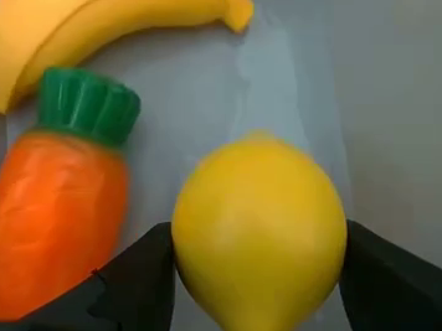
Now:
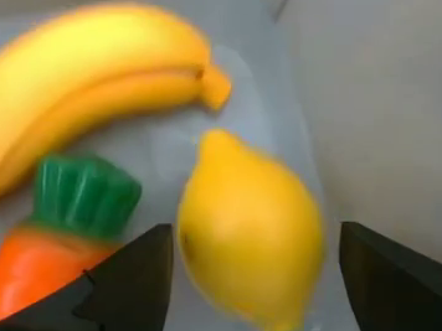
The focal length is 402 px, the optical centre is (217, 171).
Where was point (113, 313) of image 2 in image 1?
on the gripper
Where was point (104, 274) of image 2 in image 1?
on the gripper
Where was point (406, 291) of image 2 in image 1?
on the gripper
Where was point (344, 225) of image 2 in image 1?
on the gripper
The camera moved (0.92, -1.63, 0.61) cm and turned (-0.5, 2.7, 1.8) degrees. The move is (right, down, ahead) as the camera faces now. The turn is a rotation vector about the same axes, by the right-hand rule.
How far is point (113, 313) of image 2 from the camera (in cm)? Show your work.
In image 1: it moves with the camera, so can't triangulate
Depth: about 6.2 cm
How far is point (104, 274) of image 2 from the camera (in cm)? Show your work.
In image 1: it moves with the camera, so can't triangulate
Depth: about 7.2 cm
